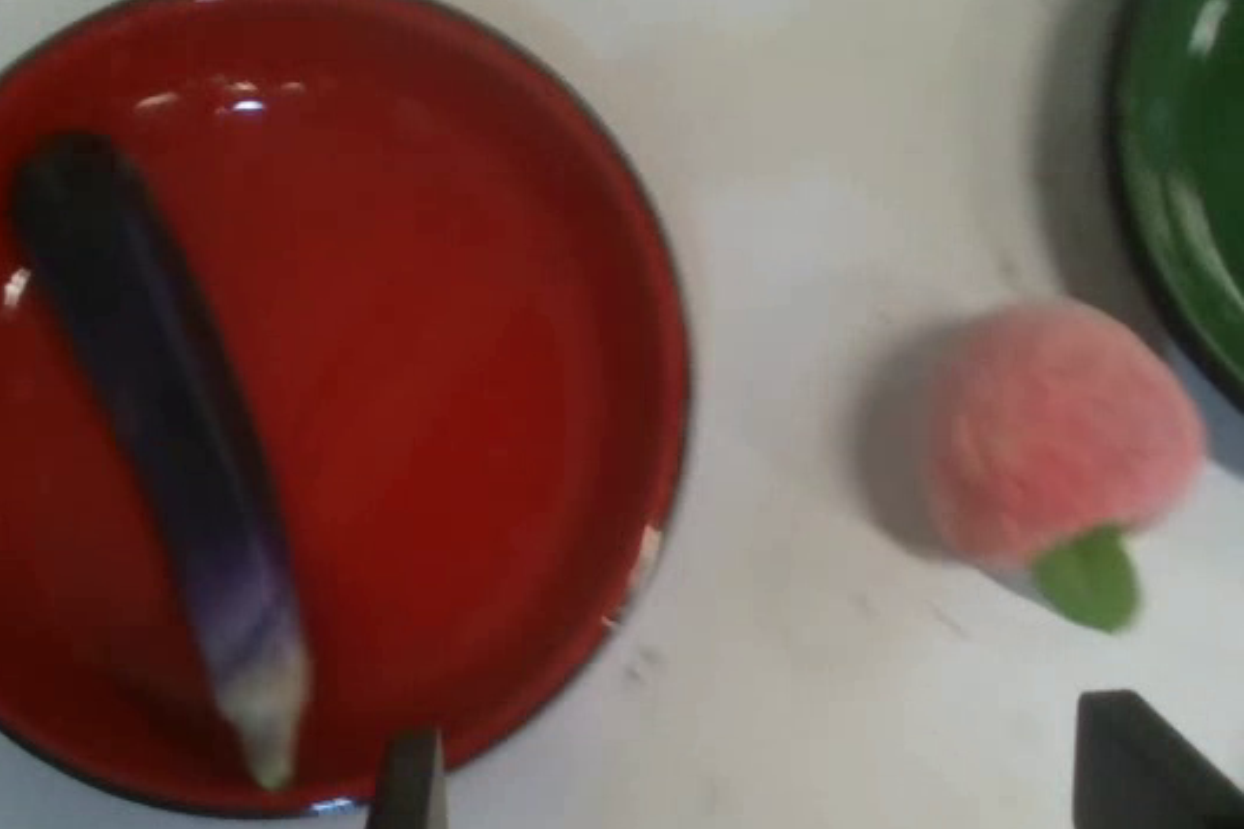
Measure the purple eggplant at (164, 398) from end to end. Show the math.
True span ~ 18.3 cm
Endpoints: (54, 141), (302, 718)
Apparent span = sqrt((302 - 54)**2 + (718 - 141)**2) = 628 px
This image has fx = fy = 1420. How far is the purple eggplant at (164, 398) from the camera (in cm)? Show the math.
Depth = focal length * true span / apparent span = 1420 * 18.3 / 628 = 41.4 cm
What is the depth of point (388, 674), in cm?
42.4
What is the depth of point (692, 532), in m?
0.428
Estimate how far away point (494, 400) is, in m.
0.433
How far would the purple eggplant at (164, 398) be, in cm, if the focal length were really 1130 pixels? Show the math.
Depth = focal length * true span / apparent span = 1130 * 18.3 / 628 = 32.9 cm
